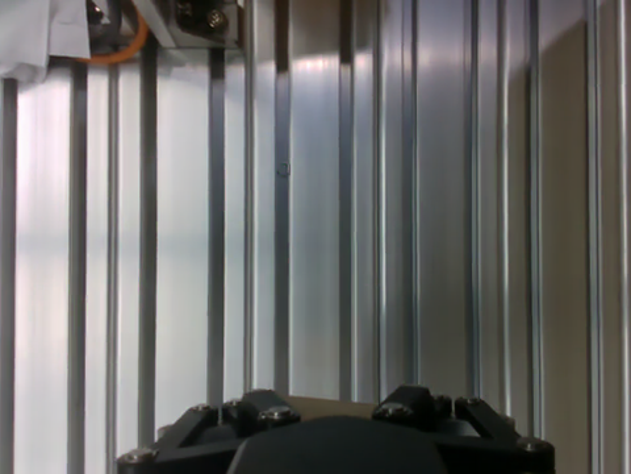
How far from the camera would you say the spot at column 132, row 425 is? 0.361 m
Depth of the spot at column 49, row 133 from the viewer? 0.361 m
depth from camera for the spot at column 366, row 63 0.369 m
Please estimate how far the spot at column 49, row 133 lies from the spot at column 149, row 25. 0.093 m
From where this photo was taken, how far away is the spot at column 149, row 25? 0.324 m
